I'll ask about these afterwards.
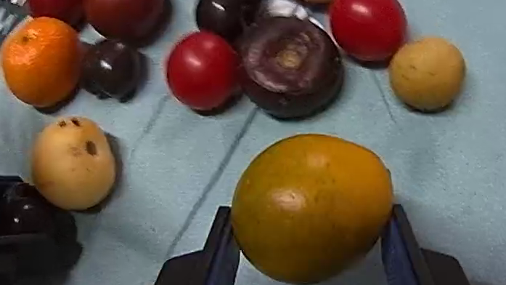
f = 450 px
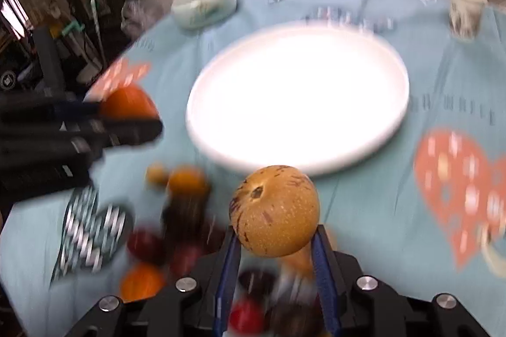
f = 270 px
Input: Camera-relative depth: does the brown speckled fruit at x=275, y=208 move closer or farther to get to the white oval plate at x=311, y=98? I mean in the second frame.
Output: Farther
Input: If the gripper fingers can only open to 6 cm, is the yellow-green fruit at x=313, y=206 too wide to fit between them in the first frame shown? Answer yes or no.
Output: No
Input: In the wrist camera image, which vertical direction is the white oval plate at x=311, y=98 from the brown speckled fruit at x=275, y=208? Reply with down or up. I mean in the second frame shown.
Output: Up
